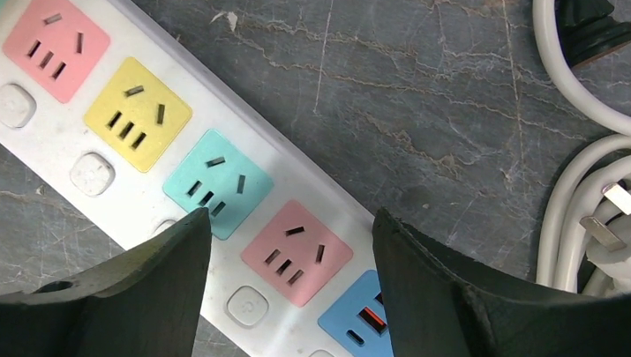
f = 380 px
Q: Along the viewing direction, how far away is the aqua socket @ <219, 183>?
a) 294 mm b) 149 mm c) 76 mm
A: b) 149 mm
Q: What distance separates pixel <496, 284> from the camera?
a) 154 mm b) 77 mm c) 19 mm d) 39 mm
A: b) 77 mm
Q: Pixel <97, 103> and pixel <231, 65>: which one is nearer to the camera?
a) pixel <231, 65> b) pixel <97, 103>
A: b) pixel <97, 103>
